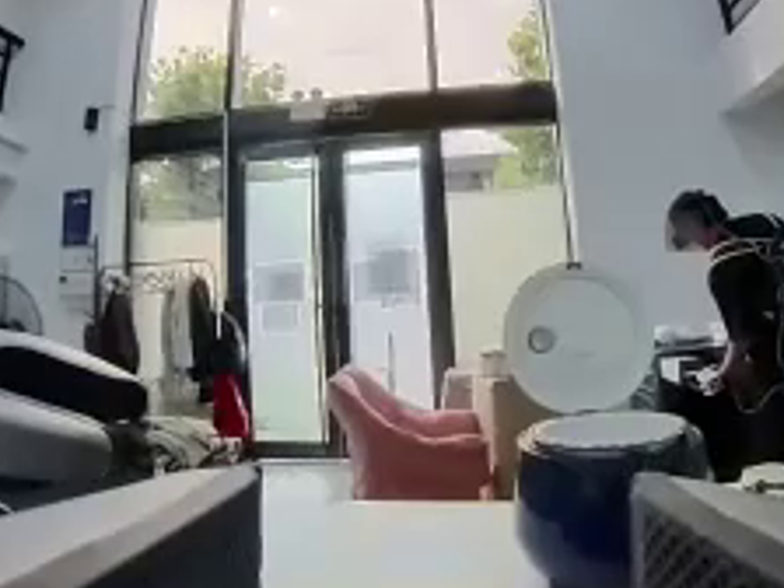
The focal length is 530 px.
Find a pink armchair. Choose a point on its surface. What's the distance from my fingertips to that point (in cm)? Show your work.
Where the fingertips would meet: at (404, 469), depth ≈ 10.7 cm
Pink armchair: at (411, 456), depth ≈ 201.9 cm
Forward = object depth − fingertip depth = 201.9 − 10.7 = 191.2 cm
Right of the fingertips ≈ -9.6 cm
Down from the fingertips ≈ 89.7 cm
Total distance = √(forward² + right² + down²) = √(191.2² + (-9.6)² + 89.7²) = 211.4 cm
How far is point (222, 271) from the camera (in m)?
3.86
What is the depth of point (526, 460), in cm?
69.1
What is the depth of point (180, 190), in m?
4.03
